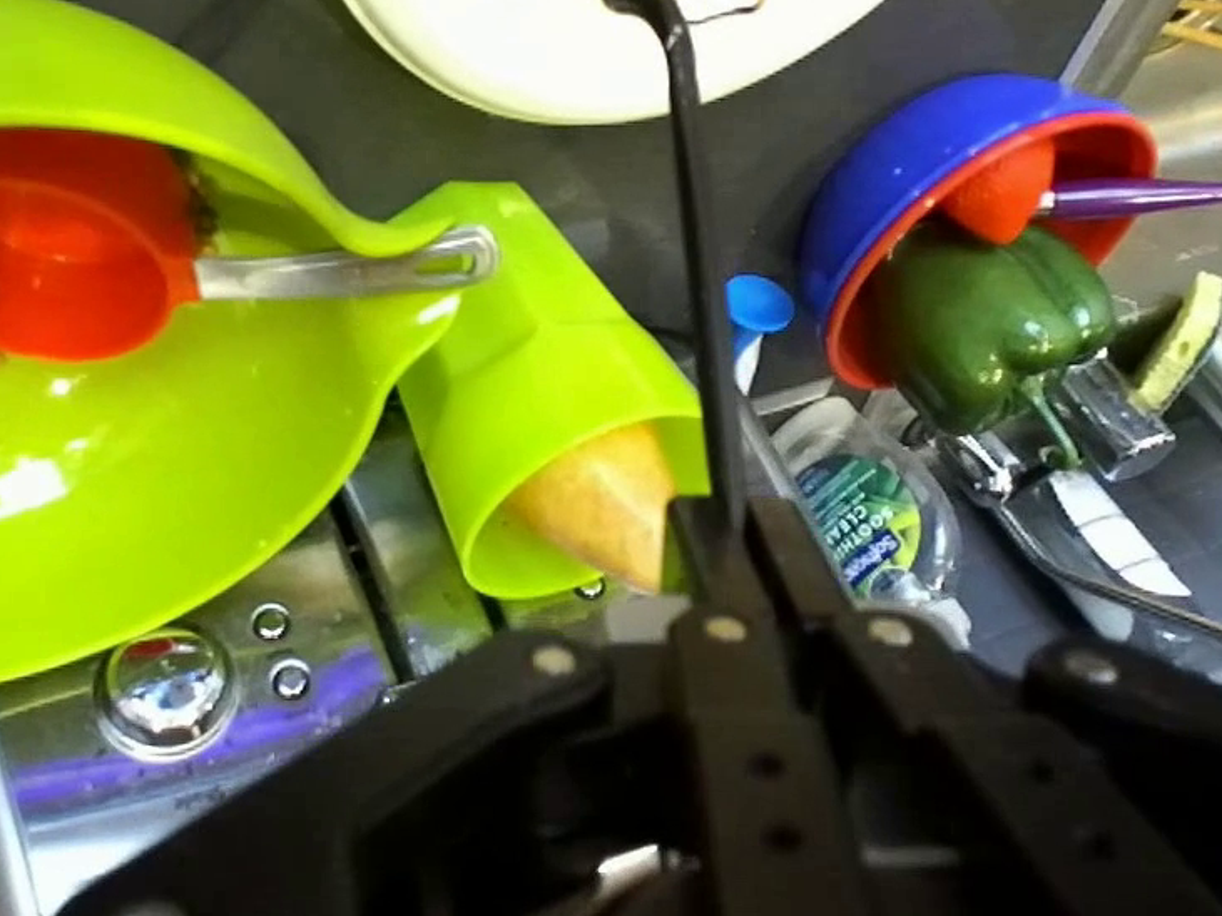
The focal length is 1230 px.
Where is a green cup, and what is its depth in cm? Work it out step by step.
Pixel: (545, 371)
Edge pixels: (430, 475), (625, 314)
Apparent span = √((625 − 430)² + (475 − 314)²) = 253 px
True span ≈ 7.2 cm
Depth = focal length × true span / apparent span = 1230 × 7.2 / 253 = 35.0 cm
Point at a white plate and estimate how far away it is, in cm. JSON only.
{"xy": [524, 45], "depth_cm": 33.2}
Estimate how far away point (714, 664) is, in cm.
12.2
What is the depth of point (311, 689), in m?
0.359
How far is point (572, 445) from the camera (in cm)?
31.5
